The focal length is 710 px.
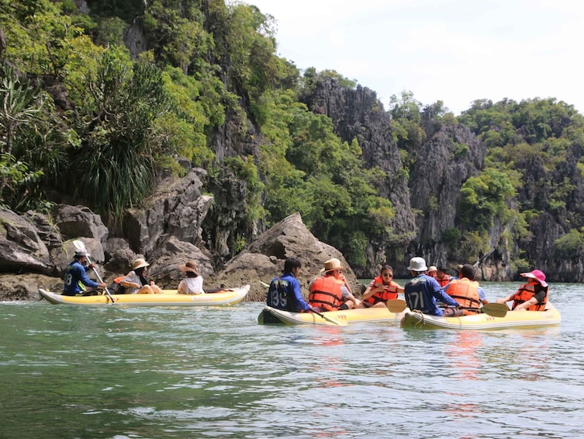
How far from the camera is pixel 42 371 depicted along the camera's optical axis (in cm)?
639

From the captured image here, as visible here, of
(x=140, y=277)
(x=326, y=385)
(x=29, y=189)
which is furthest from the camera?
(x=29, y=189)

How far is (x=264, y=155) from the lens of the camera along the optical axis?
38.0m

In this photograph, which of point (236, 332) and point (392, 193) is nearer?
point (236, 332)

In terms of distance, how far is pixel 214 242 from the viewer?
28553 mm

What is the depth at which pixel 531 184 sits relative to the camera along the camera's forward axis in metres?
71.3

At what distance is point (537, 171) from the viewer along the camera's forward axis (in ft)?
235

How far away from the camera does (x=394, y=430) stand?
461cm

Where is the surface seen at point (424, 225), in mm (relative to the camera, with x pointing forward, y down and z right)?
(61550, 536, 11456)

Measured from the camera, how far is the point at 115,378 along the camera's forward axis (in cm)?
615

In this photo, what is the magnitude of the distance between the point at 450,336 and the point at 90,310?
6.78 meters

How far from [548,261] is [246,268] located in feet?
172

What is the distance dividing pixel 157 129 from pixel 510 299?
470 inches

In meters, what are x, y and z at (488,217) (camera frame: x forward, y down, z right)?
(61.69, -0.13, 17.03)

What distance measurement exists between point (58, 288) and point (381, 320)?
7.60 meters

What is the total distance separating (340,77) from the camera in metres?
68.3

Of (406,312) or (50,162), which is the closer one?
(406,312)

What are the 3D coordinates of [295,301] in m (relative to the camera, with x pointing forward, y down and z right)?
(10.93, 1.25, 0.05)

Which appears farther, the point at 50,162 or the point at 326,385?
the point at 50,162

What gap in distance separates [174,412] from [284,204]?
36.4 metres

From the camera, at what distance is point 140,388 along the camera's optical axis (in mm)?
5754

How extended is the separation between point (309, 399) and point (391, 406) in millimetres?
630

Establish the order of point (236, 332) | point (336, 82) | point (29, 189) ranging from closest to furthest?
point (236, 332), point (29, 189), point (336, 82)
